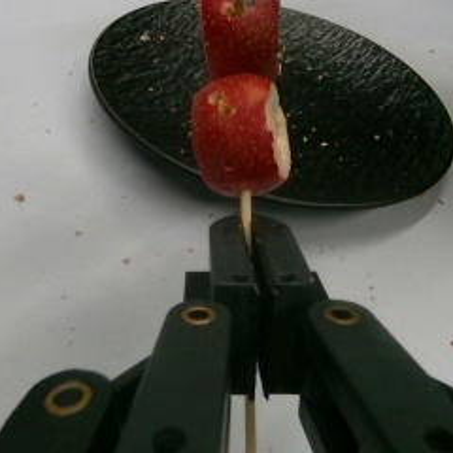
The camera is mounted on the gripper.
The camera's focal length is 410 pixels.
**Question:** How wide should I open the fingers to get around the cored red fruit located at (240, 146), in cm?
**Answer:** 2.0 cm

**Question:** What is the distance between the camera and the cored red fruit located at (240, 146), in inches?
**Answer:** 3.3 in

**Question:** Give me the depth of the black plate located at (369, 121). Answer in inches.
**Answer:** 9.5 in

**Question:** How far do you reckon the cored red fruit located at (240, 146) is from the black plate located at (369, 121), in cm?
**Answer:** 18.9 cm

